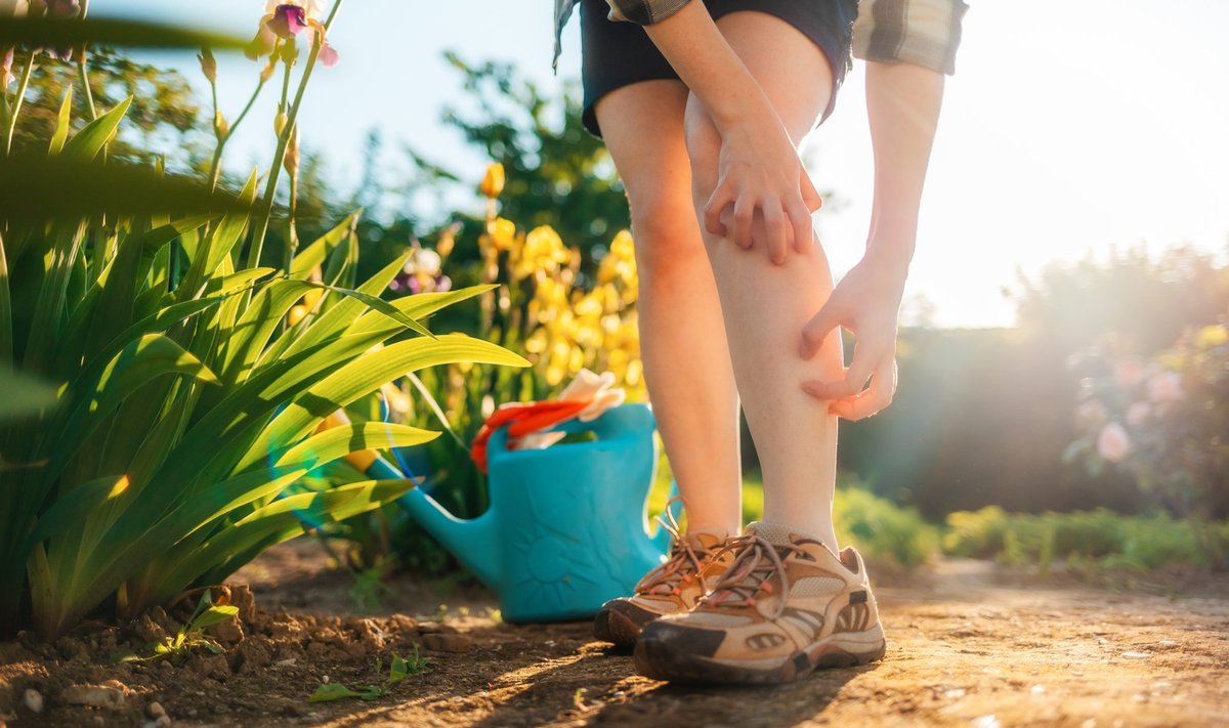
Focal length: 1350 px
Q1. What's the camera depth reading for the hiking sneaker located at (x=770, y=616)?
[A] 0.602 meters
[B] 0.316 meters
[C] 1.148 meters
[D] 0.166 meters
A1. C

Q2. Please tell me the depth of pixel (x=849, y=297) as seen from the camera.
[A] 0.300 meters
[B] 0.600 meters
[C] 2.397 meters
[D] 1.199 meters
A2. D

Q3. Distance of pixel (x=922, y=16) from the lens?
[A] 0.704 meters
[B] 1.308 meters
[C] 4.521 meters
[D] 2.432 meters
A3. B

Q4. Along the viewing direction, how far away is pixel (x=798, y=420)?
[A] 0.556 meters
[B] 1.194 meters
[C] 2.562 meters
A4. B

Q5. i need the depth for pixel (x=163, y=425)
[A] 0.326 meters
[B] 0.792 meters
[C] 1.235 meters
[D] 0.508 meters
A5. C

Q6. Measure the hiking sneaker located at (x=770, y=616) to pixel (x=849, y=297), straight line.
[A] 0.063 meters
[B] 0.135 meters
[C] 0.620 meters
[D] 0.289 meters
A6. D

